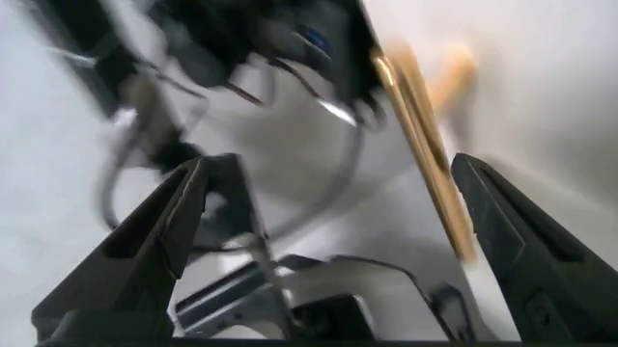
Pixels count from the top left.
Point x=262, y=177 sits 80.8cm from the camera.
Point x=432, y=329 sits 48.3cm from the camera.
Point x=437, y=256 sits 73.2cm from the camera.
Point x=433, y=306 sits 51.5cm from the camera.
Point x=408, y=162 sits 89.8cm from the camera.
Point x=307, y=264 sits 68.3cm from the camera.
